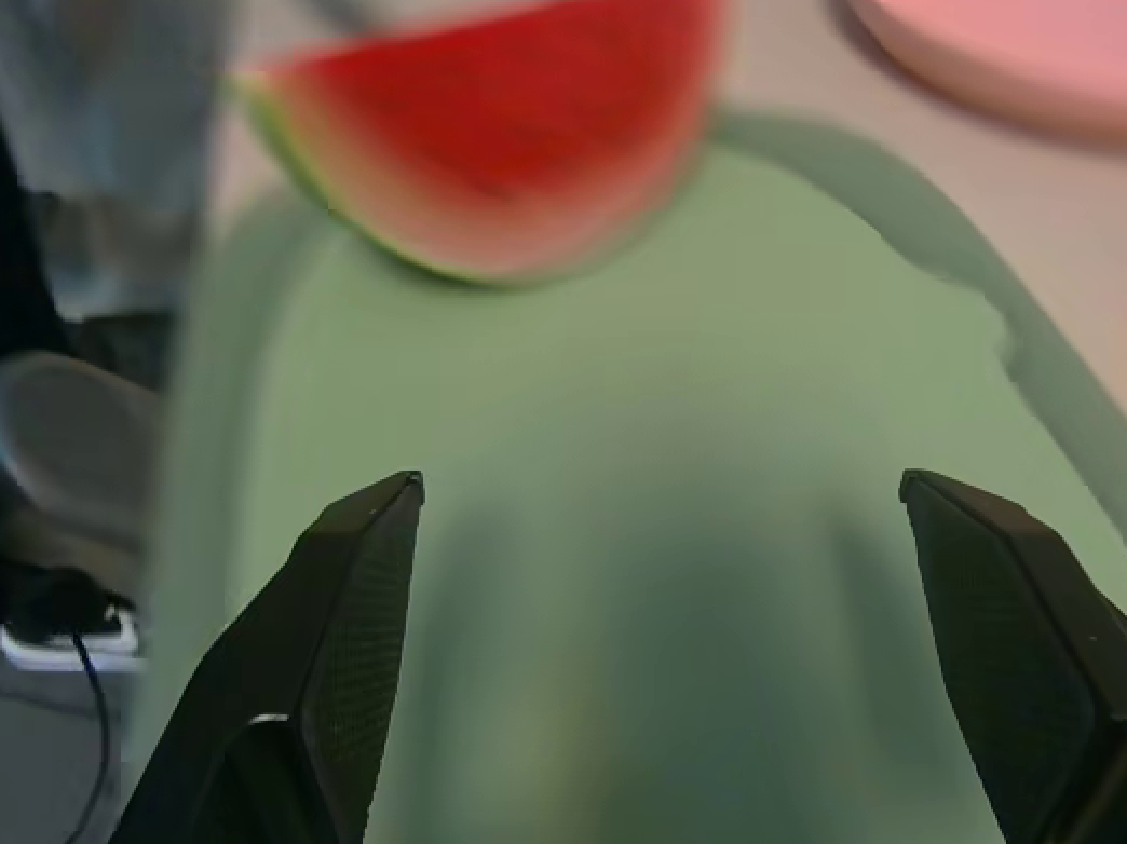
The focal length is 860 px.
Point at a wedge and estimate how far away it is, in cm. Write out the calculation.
Location: (499, 128)
Edge pixels: (482, 17), (544, 275)
Apparent size = sqrt((544 - 482)^2 + (275 - 17)^2) = 265 px
Real size: about 6.3 cm
Distance from the camera = focal length * real size / apparent size = 860 * 6.3 / 265 = 20.4 cm
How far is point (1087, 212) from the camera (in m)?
0.243
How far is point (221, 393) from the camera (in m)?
0.208
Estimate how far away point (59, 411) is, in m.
0.350
